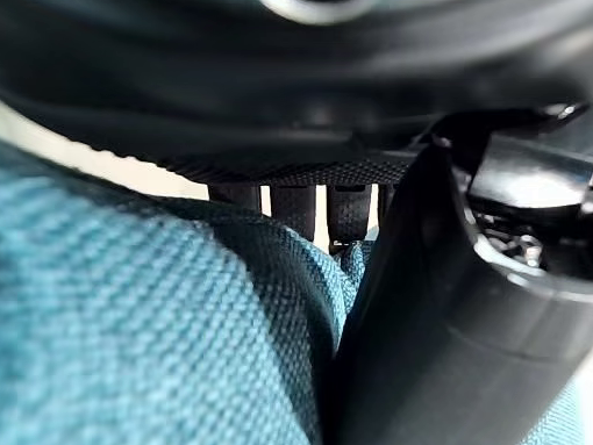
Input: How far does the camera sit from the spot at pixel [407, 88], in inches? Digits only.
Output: 2.1
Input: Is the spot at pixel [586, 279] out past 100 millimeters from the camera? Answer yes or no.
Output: no
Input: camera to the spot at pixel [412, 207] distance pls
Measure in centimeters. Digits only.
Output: 6.5
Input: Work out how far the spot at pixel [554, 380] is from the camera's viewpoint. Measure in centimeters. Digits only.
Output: 5.8
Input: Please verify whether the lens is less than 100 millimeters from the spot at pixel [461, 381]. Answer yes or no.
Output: yes
